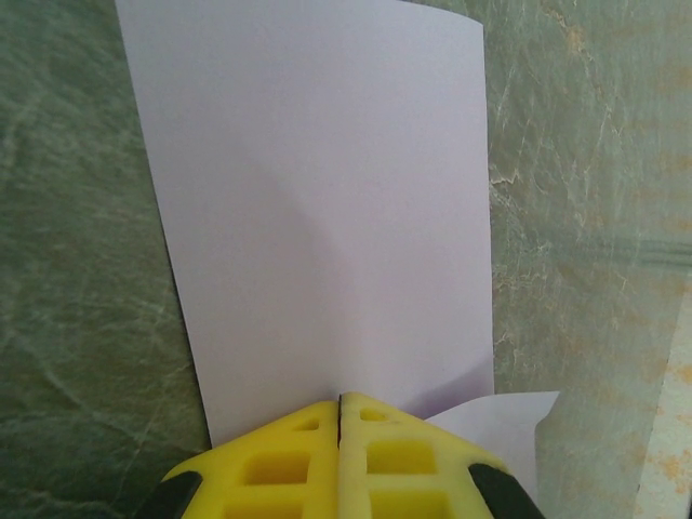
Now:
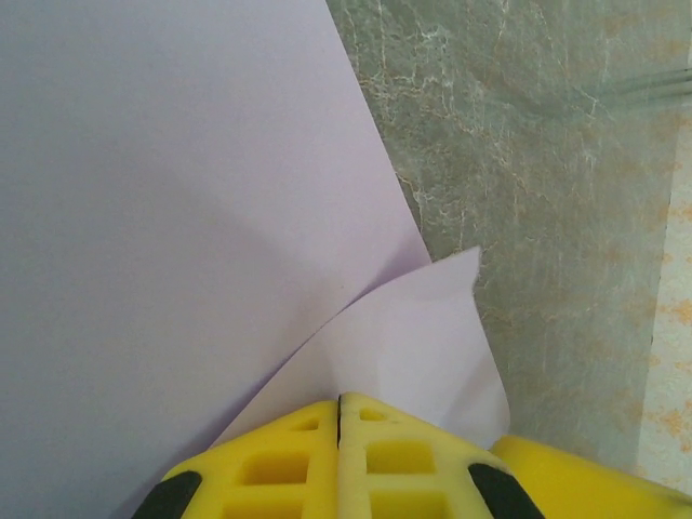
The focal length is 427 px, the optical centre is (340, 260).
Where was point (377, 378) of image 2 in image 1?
hidden
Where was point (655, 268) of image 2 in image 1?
[650, 420]
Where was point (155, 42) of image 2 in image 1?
[436, 268]
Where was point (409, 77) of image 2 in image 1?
[527, 275]
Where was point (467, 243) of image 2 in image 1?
[534, 387]
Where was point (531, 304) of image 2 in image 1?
[560, 438]
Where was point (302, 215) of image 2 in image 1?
[464, 363]
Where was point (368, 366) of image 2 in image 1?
hidden
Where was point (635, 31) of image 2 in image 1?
[659, 225]
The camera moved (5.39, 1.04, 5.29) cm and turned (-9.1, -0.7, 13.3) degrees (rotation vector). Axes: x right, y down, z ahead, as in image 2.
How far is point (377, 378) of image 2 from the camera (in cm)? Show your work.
Match in image 1: hidden, so can't triangulate
Depth by eye ≈ 10.7 cm
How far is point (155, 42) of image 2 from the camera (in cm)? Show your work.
Match in image 1: (436, 268)
Lens distortion: small
Without the rotation = (436, 268) rotated by (9.1, 0.7, -13.3) degrees = (434, 177)
Disparity in x = 434 − 155 = 279 px
Pixels from centre = 434 − 340 = 94 px
Depth = (focal length × move right − pixels from centre × move ahead) / disparity = (427 × 5.39 − 94 × 5.29) / 279 = (2301.53 − 497.26) / 279 = 1804.27 / 279 = 6.5 cm
